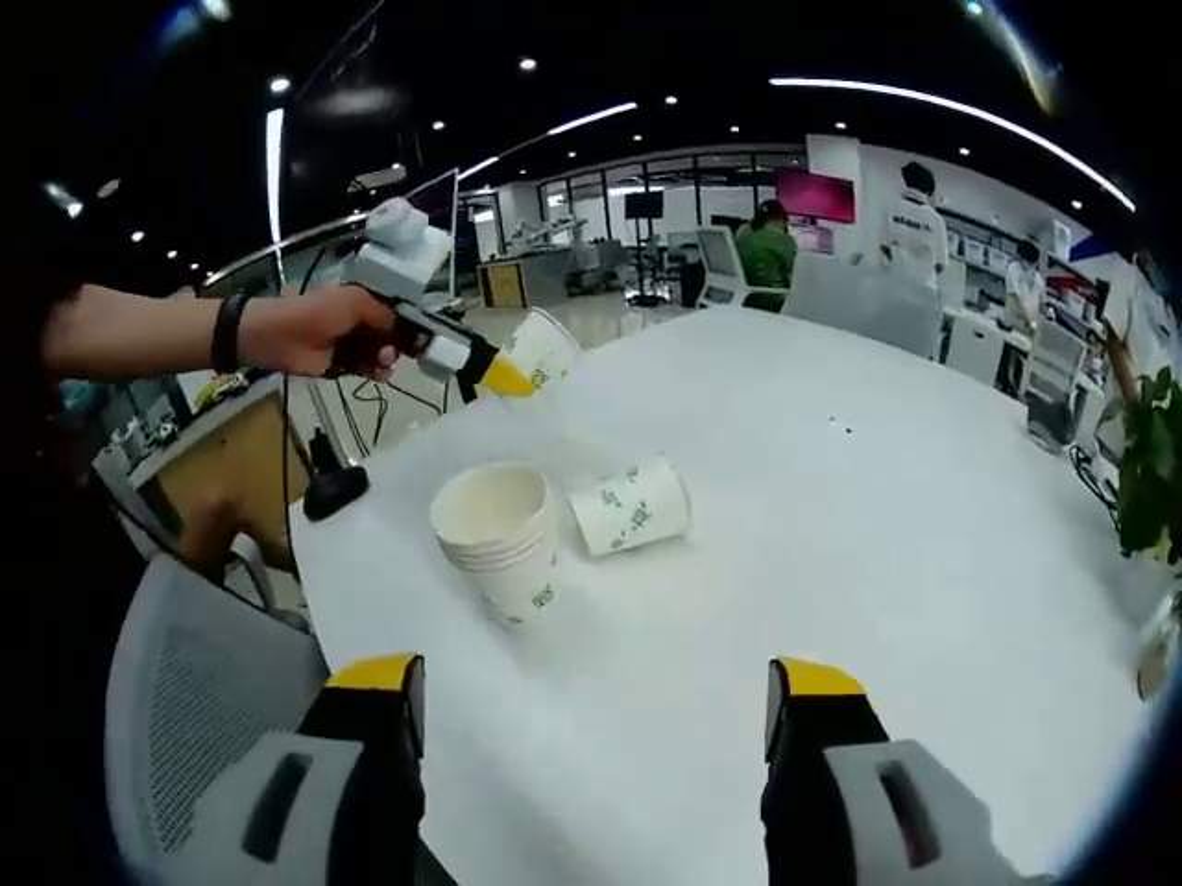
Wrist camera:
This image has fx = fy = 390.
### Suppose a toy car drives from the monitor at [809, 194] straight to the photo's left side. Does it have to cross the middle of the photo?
yes

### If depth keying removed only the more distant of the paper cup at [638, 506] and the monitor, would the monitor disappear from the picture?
yes

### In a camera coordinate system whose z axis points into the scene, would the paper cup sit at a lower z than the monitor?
yes

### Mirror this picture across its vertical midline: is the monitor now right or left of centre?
left

